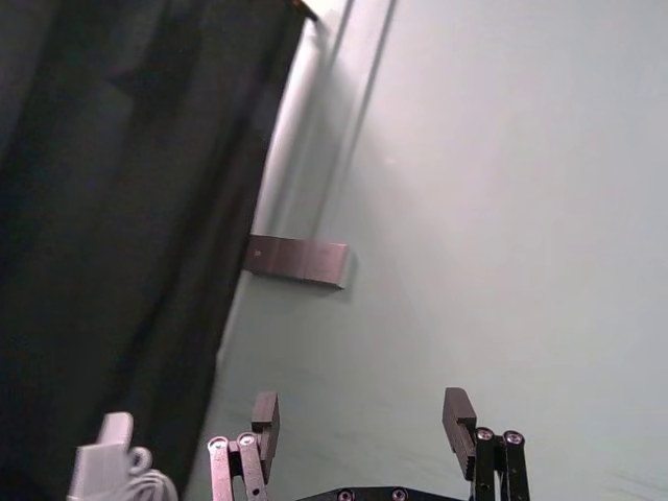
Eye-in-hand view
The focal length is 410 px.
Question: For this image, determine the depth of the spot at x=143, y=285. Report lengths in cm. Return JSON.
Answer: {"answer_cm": 83.5}

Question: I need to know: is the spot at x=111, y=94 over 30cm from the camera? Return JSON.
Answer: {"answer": true}

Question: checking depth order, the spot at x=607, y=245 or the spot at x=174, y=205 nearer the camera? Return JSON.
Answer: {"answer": "spot at x=607, y=245"}

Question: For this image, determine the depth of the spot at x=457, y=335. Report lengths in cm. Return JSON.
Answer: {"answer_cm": 72.5}

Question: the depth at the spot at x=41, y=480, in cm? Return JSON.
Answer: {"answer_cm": 74.4}

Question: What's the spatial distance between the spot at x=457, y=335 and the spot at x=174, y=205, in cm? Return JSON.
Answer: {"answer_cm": 62.4}

